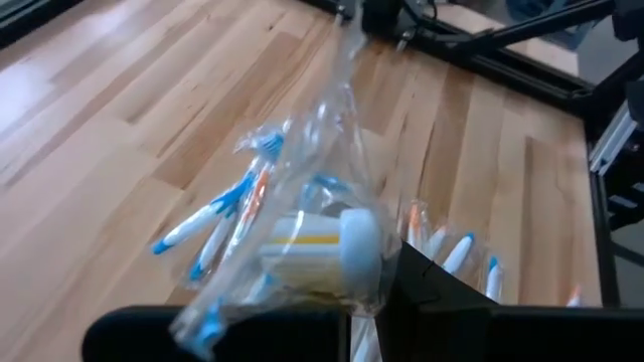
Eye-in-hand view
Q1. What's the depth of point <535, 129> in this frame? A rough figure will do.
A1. 469 mm

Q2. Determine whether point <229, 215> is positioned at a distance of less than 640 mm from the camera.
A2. yes

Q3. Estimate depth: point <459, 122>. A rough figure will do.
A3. 449 mm

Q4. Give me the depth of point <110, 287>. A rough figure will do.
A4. 272 mm

